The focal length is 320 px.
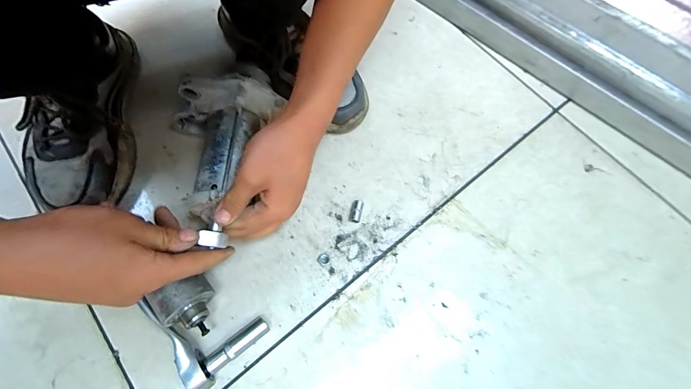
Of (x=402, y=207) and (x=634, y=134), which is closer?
(x=402, y=207)

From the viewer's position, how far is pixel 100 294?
214mm

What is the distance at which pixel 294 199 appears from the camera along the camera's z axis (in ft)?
0.967

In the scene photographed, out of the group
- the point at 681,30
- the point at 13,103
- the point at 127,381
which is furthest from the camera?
the point at 13,103

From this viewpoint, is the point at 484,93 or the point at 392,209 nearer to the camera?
the point at 392,209

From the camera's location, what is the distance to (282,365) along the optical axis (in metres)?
0.321

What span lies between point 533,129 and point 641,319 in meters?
0.254

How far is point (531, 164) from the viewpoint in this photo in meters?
0.427

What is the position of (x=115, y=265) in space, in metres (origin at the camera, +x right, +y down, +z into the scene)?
(-0.153, 0.047, 0.210)

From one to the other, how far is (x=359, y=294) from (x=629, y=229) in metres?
0.340

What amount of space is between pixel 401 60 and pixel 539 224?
0.297m

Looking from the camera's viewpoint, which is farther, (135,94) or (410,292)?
(135,94)

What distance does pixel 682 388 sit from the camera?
1.066 ft

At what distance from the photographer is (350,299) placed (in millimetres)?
346

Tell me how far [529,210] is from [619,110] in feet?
0.637

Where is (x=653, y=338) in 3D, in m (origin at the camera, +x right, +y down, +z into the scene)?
(0.334, 0.156, 0.345)

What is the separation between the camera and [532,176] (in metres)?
0.421

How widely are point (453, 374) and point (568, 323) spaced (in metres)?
0.142

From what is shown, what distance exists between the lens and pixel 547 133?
440 millimetres

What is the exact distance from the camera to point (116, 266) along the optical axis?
210 mm

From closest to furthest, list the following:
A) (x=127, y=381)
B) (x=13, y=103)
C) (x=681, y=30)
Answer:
(x=127, y=381)
(x=681, y=30)
(x=13, y=103)

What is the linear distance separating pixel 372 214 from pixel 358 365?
0.164m

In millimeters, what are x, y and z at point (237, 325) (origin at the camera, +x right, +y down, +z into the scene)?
(-113, 138, 332)
